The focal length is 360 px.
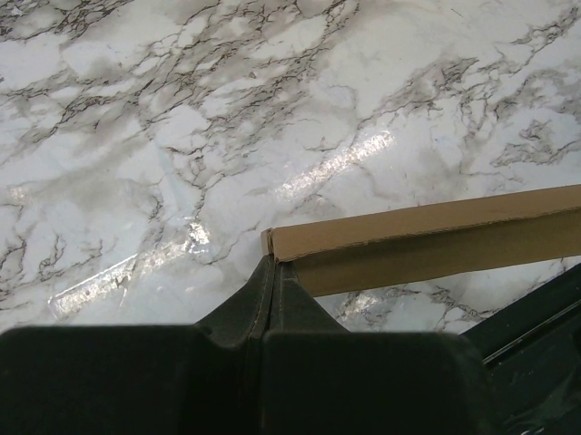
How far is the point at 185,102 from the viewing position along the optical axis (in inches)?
11.45

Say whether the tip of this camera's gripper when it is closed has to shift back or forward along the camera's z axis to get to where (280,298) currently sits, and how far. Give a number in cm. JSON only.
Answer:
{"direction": "back", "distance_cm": 5.0}

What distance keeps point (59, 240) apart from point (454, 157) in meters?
0.331

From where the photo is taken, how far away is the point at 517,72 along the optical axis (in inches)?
12.93

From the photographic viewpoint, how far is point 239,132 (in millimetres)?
293

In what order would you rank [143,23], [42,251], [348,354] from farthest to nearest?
[143,23] → [42,251] → [348,354]

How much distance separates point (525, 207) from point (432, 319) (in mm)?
167

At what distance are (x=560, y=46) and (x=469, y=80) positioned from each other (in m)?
0.103

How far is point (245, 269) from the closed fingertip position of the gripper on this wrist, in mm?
138

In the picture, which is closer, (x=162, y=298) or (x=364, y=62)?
(x=162, y=298)

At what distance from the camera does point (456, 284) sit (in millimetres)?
300

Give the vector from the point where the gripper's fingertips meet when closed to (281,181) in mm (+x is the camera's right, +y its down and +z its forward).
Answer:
(-3, -52, 143)

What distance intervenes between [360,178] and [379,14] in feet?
0.504

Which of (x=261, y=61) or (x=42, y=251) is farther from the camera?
(x=261, y=61)

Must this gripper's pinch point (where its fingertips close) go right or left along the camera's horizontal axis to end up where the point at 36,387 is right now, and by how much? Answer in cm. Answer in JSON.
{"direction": "left", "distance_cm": 1.6}

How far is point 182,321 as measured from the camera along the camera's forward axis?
0.894ft

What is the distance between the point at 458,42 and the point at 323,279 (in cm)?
29.1

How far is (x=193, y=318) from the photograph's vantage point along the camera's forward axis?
274 mm

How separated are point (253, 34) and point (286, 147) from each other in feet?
0.338

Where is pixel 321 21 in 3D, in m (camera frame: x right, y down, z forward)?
(0.026, -0.178, 0.312)

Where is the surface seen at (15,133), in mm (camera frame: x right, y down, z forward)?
(-215, -69, 273)

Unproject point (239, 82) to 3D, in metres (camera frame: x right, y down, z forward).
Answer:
(-0.045, -0.118, 0.298)

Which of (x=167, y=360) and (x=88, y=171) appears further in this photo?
(x=88, y=171)

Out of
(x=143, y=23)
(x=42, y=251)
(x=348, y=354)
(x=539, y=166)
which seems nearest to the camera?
(x=348, y=354)

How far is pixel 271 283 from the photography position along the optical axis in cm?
11.4

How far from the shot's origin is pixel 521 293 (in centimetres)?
30.6

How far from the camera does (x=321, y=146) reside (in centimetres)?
30.0
